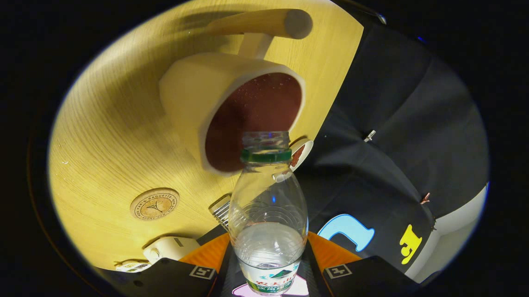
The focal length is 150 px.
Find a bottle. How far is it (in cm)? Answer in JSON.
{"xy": [267, 223], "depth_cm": 8.8}
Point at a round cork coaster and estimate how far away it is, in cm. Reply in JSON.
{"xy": [152, 199], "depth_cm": 20.2}
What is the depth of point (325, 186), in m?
0.717
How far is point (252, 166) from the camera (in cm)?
9.0
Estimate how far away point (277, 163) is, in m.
0.089
